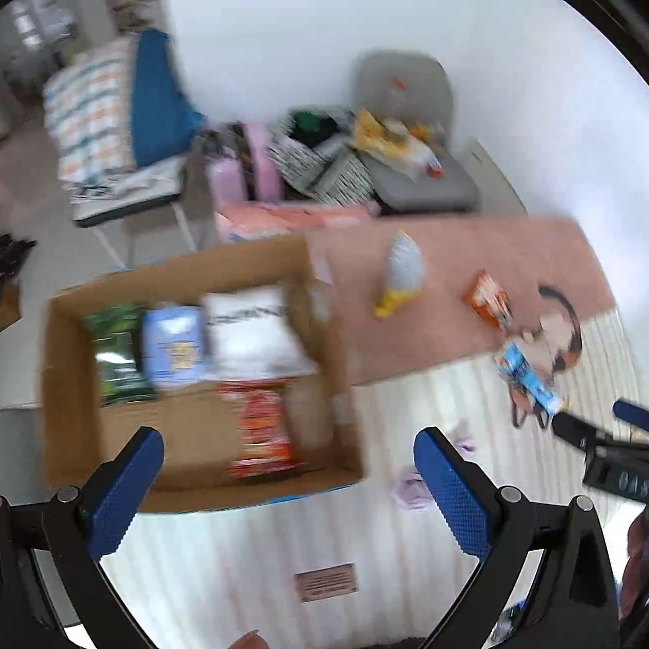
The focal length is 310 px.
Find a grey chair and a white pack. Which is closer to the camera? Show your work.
Grey chair: at (433, 193), depth ≈ 81.3 cm
White pack: at (253, 332), depth ≈ 31.8 cm
Depths: 31.8 < 81.3
Closer to the camera: white pack
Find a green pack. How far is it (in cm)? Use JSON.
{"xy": [118, 352], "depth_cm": 32.6}
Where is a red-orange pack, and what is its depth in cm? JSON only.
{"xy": [265, 430], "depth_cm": 30.3}
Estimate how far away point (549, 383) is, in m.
0.35
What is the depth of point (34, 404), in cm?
102.8
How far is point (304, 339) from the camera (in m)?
0.37
